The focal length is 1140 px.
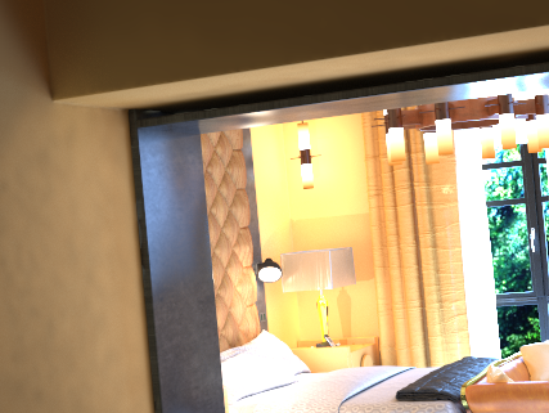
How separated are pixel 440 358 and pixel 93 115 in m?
4.61

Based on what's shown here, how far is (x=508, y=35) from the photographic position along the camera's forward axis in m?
3.97

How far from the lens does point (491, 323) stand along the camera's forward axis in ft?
28.6

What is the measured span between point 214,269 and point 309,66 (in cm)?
393

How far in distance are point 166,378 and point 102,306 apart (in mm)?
543

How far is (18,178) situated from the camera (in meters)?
4.46

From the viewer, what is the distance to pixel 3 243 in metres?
4.34

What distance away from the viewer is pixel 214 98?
16.6ft

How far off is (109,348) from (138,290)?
34 cm

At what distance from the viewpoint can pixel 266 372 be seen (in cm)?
768

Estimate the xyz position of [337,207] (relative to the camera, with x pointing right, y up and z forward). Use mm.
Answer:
(520, -11, 9361)

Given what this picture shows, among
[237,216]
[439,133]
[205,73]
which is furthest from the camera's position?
[237,216]

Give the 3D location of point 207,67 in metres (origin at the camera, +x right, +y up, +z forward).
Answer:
(-0.25, 0.53, 4.40)

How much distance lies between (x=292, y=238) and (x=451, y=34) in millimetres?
5653

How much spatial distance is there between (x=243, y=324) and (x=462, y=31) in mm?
4811

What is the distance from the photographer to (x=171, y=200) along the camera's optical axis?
212 inches

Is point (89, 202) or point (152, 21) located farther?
point (89, 202)

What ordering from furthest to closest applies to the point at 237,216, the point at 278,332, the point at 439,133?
the point at 278,332 → the point at 237,216 → the point at 439,133

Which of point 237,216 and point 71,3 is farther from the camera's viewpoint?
point 237,216

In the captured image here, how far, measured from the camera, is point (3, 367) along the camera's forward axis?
427 centimetres

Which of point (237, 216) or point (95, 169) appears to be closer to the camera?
point (95, 169)

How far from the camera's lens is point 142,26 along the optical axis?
4.52m

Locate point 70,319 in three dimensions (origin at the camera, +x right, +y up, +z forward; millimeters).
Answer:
(-825, -459, 4667)
